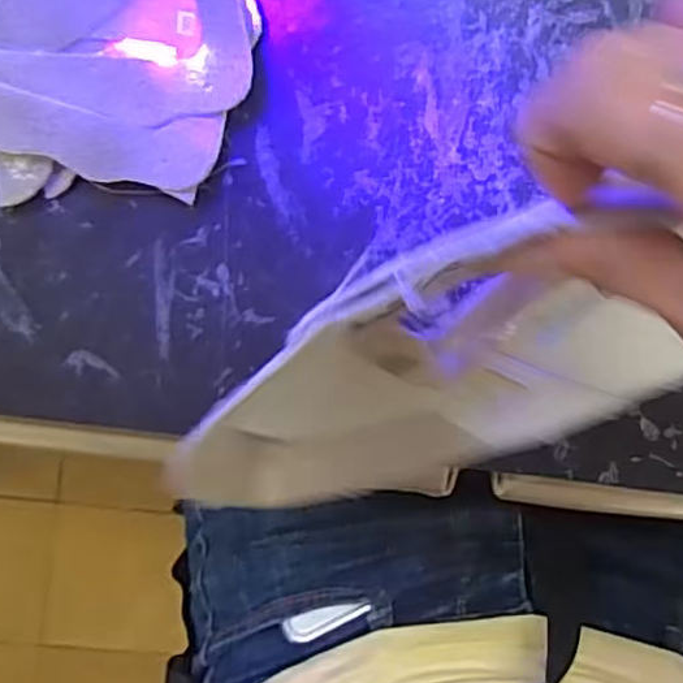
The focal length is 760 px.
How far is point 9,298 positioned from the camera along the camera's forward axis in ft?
0.99

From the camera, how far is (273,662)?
0.41 metres

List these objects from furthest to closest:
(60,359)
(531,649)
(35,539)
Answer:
(35,539) > (531,649) > (60,359)

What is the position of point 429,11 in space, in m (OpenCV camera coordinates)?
(0.031, -0.119, 0.261)

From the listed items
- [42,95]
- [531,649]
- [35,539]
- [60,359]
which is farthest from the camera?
[35,539]

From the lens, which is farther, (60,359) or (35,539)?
(35,539)

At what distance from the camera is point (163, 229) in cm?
29.1

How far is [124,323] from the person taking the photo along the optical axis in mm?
300

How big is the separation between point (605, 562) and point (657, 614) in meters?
0.04

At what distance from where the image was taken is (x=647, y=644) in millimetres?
374

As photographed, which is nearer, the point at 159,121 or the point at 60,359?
the point at 159,121

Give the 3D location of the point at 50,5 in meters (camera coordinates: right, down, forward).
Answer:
(-0.090, -0.109, 0.260)

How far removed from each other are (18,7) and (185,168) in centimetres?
6.9

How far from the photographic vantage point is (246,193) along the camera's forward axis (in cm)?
28.3

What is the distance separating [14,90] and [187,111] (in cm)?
5.2

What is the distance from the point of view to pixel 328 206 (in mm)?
281

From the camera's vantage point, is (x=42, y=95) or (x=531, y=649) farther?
(x=531, y=649)

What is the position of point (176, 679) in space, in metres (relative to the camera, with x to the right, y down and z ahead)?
(-0.077, 0.169, 0.442)

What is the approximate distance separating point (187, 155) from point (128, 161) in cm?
1.9

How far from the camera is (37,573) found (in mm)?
1160

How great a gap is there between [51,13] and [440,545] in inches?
11.35

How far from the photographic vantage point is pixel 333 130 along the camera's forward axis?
275 millimetres
